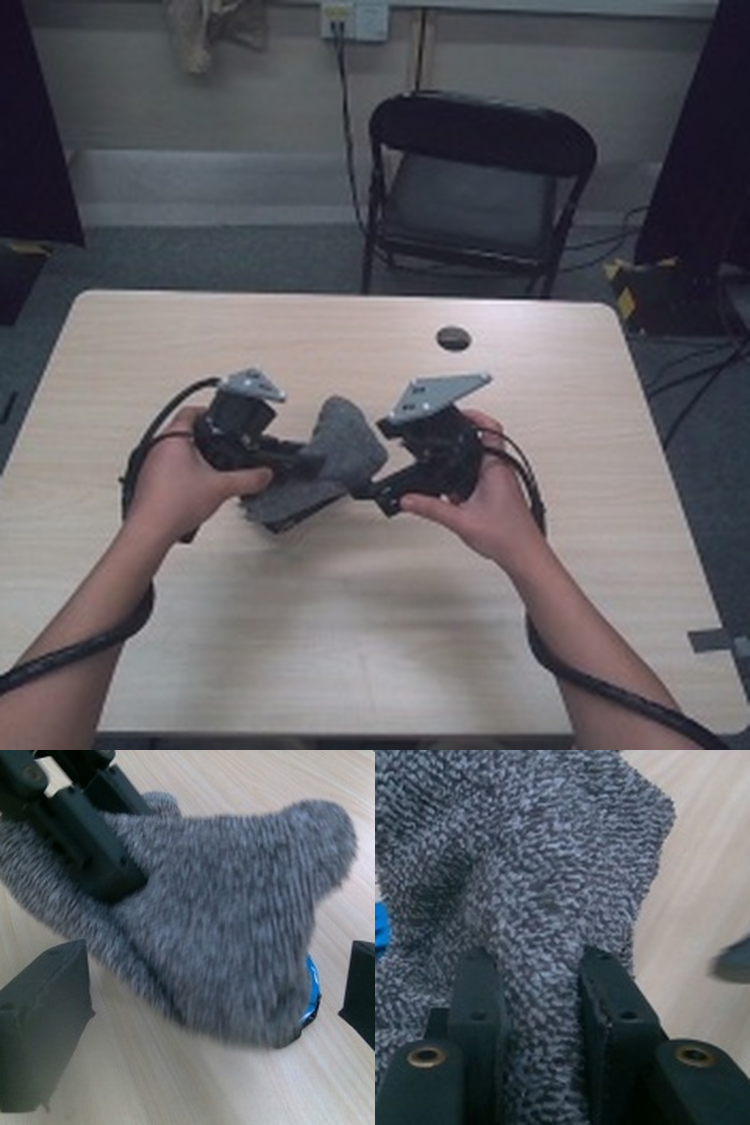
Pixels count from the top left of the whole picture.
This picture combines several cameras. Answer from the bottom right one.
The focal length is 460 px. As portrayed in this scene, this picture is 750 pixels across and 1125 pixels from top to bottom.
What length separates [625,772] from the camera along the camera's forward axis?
11.1 cm

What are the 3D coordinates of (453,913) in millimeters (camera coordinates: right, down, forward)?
(-24, -5, 98)

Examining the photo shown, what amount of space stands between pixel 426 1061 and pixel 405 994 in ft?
0.123

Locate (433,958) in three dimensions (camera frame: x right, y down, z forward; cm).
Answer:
(-2.9, 0.5, 10.2)

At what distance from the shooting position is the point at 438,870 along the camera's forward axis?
0.094 metres

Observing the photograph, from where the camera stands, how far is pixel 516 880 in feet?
0.296

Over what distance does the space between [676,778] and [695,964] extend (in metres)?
0.163

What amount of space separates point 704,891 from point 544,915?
250 millimetres

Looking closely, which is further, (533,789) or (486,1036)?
(533,789)

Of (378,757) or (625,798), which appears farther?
(625,798)

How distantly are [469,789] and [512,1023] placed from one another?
0.157 feet

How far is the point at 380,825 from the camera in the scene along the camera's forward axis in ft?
0.304

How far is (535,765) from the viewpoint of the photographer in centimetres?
9.7

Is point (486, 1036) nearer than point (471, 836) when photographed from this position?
Yes

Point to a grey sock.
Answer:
(508,889)

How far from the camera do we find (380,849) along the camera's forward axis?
9.6 cm

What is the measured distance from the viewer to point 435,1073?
0.203ft

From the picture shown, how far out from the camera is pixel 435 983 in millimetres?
100
